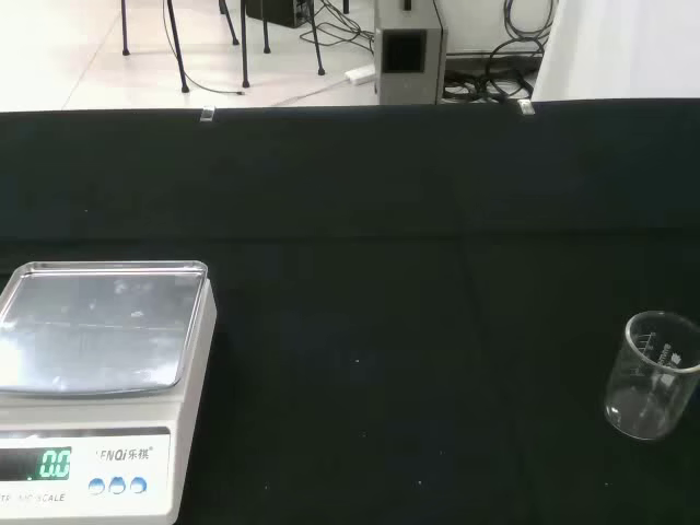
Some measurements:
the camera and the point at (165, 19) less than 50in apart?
no
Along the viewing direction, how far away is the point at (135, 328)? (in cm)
62.3
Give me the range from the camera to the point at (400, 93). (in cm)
239.4
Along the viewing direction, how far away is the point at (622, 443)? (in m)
0.595
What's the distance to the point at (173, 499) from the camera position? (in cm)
52.2
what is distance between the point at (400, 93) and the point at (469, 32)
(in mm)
544
